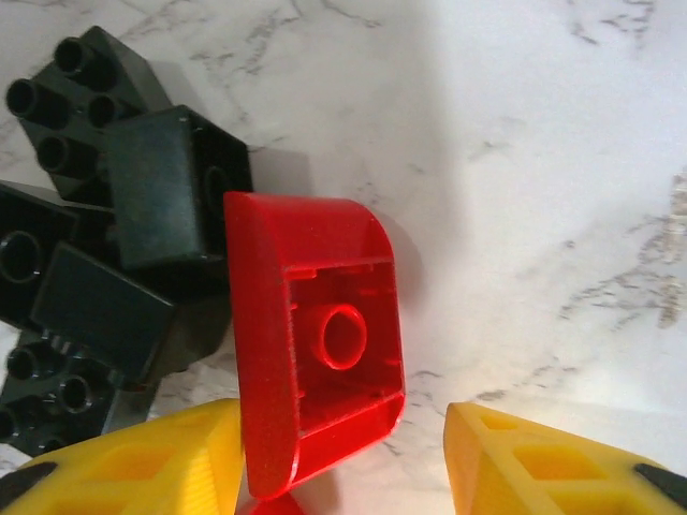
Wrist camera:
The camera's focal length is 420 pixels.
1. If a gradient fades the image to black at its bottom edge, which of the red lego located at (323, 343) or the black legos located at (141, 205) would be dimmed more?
The red lego
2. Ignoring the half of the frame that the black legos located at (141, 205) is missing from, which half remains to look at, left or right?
Left
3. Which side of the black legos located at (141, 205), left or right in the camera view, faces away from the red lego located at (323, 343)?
Left
